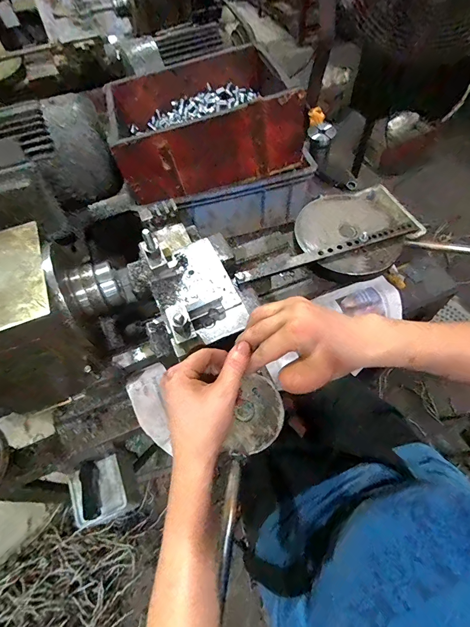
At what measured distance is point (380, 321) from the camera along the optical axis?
1.042 ft

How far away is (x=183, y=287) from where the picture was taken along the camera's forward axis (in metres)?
0.491

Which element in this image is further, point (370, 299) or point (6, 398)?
point (370, 299)

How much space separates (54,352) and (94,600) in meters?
0.999

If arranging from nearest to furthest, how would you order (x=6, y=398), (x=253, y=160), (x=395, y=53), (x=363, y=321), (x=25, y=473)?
(x=363, y=321), (x=6, y=398), (x=25, y=473), (x=253, y=160), (x=395, y=53)

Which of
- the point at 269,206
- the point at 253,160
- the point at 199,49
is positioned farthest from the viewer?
the point at 199,49

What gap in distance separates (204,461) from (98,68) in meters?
1.217

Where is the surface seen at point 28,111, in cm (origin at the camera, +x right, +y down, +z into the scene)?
(-36.2, -35.3, 58.5)

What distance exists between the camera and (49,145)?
0.586 m

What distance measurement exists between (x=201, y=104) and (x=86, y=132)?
0.831 feet

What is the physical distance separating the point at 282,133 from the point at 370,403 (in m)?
0.528

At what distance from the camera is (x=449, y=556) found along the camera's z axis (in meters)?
0.242

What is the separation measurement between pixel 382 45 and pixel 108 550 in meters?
2.670

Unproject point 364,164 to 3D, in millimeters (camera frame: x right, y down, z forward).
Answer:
(801, -922, 2064)

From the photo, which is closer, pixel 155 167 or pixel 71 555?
pixel 155 167

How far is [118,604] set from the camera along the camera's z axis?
1.015m

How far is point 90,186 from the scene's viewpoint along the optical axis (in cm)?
62.3

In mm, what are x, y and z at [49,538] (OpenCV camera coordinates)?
(-577, 698, 1038)

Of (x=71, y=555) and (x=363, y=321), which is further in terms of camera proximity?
(x=71, y=555)

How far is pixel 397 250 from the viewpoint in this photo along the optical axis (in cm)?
58.4

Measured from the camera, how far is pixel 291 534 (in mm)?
489

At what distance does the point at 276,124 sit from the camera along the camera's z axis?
609 mm

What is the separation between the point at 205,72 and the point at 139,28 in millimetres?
551
